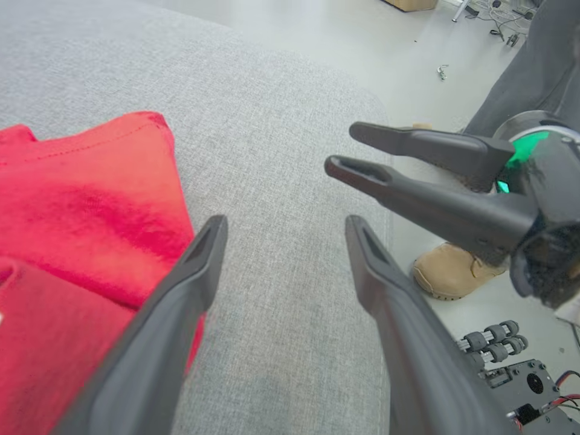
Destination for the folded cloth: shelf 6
depth of the spot located at x=449, y=271
I need it in cm.
=> 58.8
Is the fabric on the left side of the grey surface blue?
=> No, it isn't.
The spot at x=286, y=261 and the spot located at x=449, y=271: distance? I need it in cm.
=> 51.3
Order the spot at x=149, y=23 and the spot at x=496, y=245 by distance to the camera: which is closest?
=> spot at x=496, y=245
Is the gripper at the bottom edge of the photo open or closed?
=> The gripper is open.
distance from camera to the spot at x=212, y=63? I need it in cm.
=> 29.4
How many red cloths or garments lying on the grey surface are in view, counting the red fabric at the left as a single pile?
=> There is one pile of red fabric.
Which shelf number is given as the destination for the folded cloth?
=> The folded cloth should go to shelf 6.
